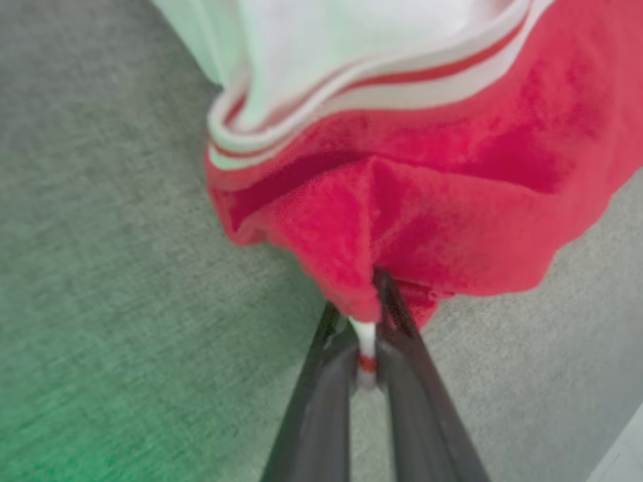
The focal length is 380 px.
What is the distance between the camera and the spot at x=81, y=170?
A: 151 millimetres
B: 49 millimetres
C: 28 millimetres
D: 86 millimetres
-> D: 86 millimetres
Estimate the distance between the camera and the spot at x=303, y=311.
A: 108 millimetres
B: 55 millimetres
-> A: 108 millimetres
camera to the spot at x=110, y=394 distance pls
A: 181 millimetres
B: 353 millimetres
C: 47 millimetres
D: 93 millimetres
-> D: 93 millimetres
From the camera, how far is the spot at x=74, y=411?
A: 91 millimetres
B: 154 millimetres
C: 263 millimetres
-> A: 91 millimetres
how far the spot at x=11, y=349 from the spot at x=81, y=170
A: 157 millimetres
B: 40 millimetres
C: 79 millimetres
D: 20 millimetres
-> B: 40 millimetres
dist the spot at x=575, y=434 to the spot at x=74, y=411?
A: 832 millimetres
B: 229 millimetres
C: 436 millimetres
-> B: 229 millimetres
